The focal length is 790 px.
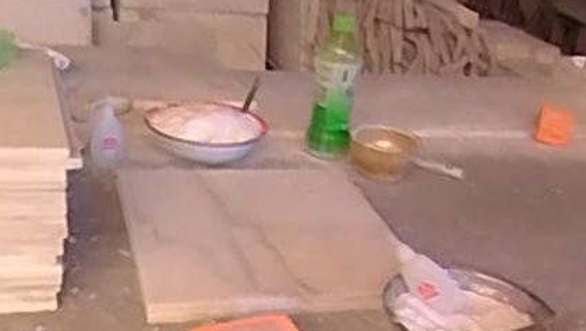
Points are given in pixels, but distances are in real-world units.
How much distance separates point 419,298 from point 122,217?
0.363m

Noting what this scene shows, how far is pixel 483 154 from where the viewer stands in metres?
1.246

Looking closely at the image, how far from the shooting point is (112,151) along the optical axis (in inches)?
40.34

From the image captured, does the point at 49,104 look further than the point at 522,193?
No

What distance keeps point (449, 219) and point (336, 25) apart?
1.022 ft

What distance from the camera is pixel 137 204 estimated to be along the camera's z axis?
92.6 centimetres

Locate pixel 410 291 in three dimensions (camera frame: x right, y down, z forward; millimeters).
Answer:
(113, 120, 752)

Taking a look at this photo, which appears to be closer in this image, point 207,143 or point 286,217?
point 286,217

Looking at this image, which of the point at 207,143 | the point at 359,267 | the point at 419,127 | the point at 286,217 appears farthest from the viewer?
the point at 419,127

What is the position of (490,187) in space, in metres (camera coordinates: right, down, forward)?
(0.286, 0.032, 1.143)

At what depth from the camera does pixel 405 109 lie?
1379mm

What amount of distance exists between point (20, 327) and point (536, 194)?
0.743 meters

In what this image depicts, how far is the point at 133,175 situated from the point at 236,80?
401mm

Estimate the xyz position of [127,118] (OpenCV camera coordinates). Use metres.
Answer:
(-0.234, -0.067, 1.123)

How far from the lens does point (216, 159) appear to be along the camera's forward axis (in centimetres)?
104.8

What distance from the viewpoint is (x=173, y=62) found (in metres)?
1.367

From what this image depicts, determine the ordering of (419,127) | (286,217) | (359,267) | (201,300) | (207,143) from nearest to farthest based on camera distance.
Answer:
(201,300) → (359,267) → (286,217) → (207,143) → (419,127)

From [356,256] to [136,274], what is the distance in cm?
23.4

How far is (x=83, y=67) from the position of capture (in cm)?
130.5

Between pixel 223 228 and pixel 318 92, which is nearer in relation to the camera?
pixel 223 228

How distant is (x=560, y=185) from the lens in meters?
1.176

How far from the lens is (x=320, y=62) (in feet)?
3.689

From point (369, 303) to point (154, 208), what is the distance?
275mm
